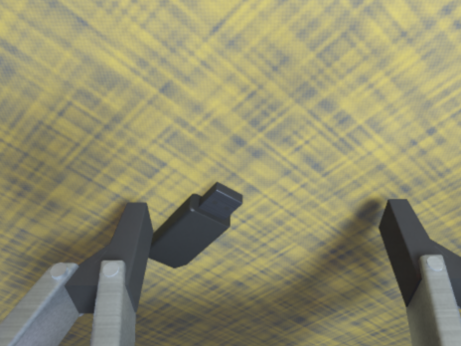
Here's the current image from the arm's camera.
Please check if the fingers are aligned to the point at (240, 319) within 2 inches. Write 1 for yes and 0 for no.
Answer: 0
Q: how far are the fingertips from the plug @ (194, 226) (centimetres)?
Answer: About 2.8 centimetres
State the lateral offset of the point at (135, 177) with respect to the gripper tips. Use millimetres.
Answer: Left 48 millimetres
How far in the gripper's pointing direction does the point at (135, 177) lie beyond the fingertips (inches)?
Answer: About 0.4 inches
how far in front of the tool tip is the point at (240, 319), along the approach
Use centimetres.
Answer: About 0.7 centimetres
